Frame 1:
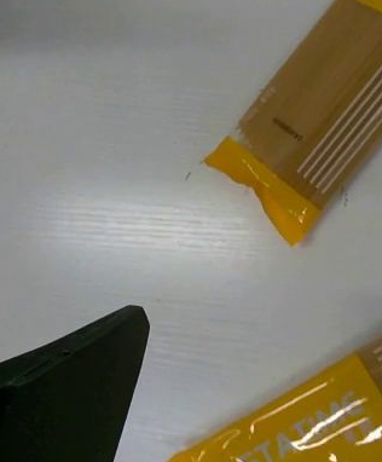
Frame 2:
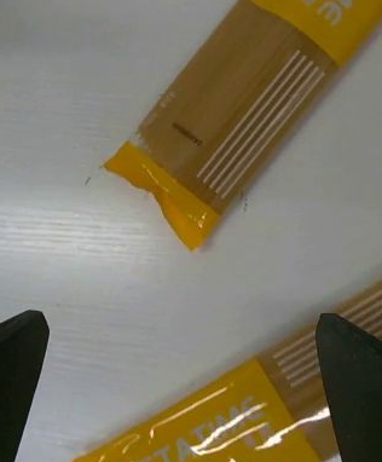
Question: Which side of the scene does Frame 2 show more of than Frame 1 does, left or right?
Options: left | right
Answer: right

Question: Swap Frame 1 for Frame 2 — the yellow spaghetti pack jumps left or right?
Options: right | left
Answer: left

